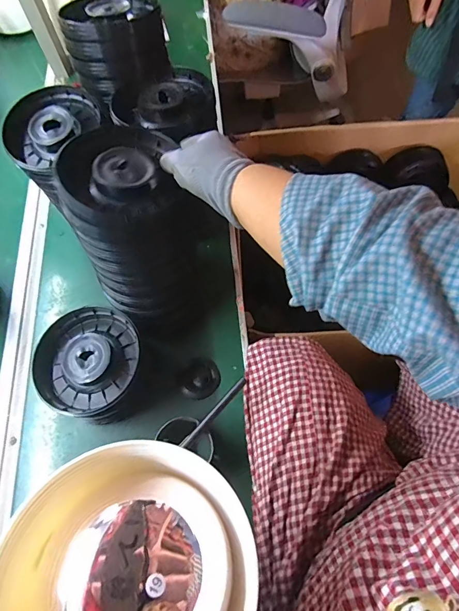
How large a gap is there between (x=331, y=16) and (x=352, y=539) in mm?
1211

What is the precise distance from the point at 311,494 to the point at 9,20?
113.8cm

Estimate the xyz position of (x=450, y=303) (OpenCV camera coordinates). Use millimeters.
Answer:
(134, -1, 229)

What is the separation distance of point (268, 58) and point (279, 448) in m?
1.172

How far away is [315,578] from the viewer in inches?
12.64

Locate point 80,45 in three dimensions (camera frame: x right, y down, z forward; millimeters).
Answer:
(-208, -365, 528)

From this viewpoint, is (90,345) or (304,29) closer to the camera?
(90,345)

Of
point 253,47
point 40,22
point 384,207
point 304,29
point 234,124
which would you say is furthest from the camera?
point 234,124

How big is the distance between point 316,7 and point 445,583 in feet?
4.089

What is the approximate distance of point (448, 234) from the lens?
238 millimetres

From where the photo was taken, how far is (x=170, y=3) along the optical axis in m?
0.936

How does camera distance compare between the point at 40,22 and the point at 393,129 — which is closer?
the point at 40,22

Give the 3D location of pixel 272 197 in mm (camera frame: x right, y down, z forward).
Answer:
(38, -95, 332)

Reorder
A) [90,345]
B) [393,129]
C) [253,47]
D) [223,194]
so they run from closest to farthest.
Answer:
1. [223,194]
2. [90,345]
3. [393,129]
4. [253,47]

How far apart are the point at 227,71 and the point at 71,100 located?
801mm

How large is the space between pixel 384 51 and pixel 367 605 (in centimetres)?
245.0

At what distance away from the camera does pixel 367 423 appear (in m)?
0.501

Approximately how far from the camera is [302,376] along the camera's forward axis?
50.0 centimetres

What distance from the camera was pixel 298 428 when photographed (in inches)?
18.14

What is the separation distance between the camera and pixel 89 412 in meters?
0.471

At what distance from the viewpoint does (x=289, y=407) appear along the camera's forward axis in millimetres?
476

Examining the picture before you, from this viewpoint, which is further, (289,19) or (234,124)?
(234,124)

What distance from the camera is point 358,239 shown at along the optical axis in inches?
10.21
